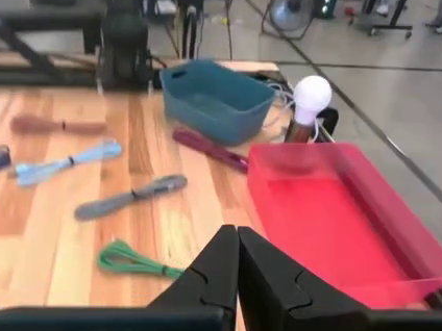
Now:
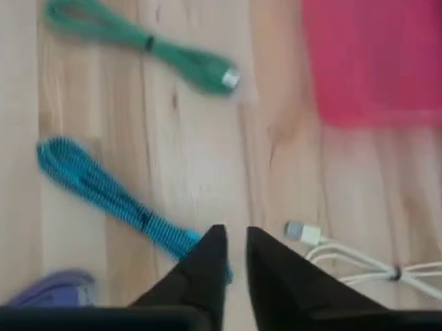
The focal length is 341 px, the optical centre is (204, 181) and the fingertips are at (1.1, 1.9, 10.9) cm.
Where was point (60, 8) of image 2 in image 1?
[108, 257]
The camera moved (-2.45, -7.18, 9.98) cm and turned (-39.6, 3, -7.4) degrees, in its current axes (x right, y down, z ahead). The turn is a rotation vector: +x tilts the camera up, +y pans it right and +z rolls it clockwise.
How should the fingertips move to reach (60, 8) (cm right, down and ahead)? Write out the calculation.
In image 1: (108, 257)
Lens distortion: small, but the point shifts too little to triangulate reliably
Depth by eye ≈ 25.3 cm
Right of the camera ≈ -10.8 cm
Down from the camera ≈ -13.0 cm
Offset = (right, down, depth) - fingertips = (-10.8, -13.0, 25.3) - (1.1, 1.9, 10.9) = (-11.9, -14.9, 14.4) cm
Would closing now pinch that exact spot? no
